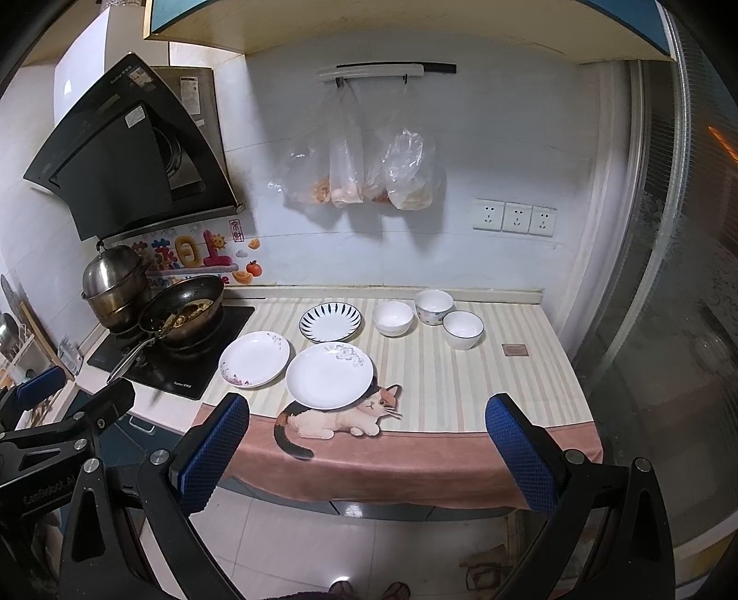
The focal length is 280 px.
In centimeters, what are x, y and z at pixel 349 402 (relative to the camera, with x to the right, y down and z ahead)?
(-4.1, 19.9, 61.4)

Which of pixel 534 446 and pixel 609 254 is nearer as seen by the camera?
pixel 534 446

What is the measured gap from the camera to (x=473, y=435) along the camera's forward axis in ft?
1.785

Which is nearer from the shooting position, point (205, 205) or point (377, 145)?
point (377, 145)

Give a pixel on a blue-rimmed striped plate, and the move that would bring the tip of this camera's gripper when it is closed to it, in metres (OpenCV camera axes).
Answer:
(330,321), offset (-0.116, -0.011, 0.742)

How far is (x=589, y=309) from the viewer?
26.73 inches

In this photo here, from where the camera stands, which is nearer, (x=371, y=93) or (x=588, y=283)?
(x=371, y=93)

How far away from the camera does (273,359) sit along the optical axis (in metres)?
0.751

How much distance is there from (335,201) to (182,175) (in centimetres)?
48.2

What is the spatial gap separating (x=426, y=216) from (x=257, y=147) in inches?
20.76

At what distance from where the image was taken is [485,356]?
0.717m

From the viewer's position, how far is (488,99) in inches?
20.72

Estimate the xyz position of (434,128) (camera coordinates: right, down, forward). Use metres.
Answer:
(0.168, -0.469, 0.603)

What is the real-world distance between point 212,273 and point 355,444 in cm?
82.2

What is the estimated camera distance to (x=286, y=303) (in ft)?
3.149

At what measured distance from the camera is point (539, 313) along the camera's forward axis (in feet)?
2.765

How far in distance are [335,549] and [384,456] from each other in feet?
2.716

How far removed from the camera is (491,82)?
0.494 metres
